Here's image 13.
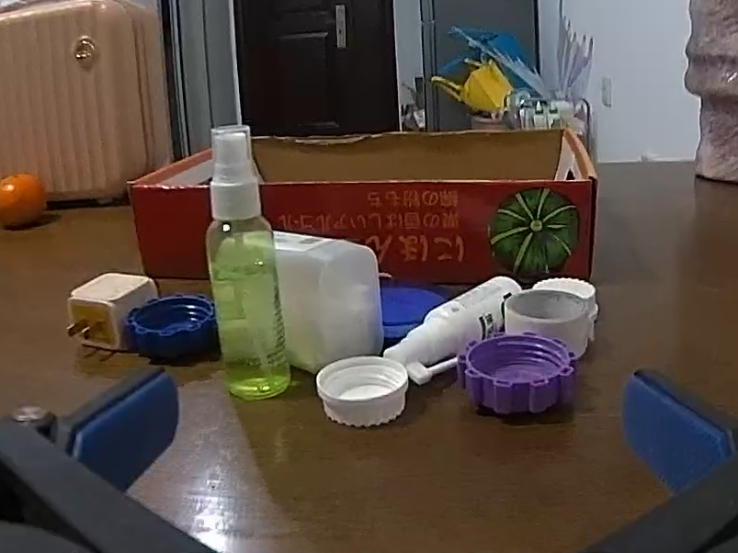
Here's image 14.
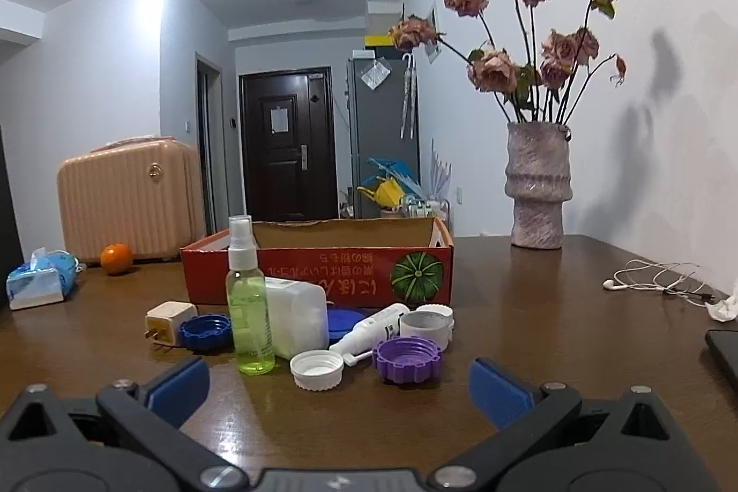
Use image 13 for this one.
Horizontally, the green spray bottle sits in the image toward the left.
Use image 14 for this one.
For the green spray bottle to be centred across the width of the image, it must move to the right.
